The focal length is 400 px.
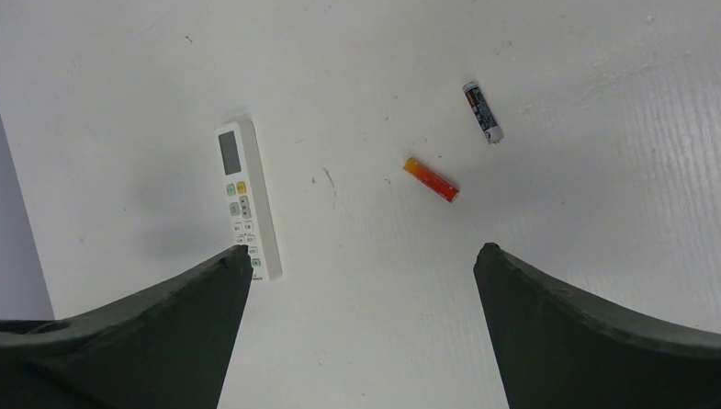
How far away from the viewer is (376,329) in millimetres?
332

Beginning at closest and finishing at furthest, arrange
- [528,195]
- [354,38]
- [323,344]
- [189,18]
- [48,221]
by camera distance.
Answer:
1. [528,195]
2. [354,38]
3. [323,344]
4. [189,18]
5. [48,221]

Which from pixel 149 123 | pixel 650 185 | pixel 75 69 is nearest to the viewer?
pixel 650 185

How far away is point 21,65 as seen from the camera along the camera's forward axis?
60.3 centimetres

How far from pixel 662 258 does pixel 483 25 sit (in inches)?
7.01

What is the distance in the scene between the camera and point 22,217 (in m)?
0.684

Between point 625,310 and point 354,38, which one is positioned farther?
point 354,38

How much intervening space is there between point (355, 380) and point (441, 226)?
0.165 m

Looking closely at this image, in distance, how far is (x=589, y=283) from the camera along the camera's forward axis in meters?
0.243

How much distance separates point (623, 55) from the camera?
21.9cm

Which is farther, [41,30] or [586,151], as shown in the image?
[41,30]

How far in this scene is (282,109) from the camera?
0.353 m

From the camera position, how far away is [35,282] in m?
0.683

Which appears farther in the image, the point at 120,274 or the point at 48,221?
the point at 48,221

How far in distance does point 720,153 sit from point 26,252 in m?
0.904

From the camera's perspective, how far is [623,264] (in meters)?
0.233

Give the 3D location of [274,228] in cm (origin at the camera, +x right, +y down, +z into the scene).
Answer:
(-8.2, 2.3, 37.8)

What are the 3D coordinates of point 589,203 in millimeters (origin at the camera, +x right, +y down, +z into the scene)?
(140, -1, 237)

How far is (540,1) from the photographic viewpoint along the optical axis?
23.7 cm

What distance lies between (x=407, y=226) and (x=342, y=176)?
0.070 metres

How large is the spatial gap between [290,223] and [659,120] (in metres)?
0.282

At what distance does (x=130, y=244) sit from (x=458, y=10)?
18.72 inches

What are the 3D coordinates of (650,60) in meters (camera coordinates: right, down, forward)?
(0.160, -0.079, 0.213)
